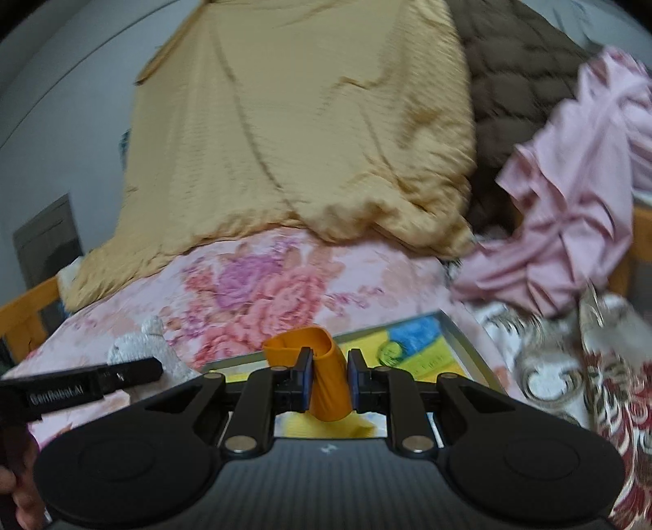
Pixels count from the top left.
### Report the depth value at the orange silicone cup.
13.1 centimeters

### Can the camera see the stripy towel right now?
no

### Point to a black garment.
I don't see any black garment in this image.

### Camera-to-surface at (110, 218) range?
114.0 centimeters

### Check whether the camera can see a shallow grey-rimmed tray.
yes

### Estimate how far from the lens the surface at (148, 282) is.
61.4 centimeters

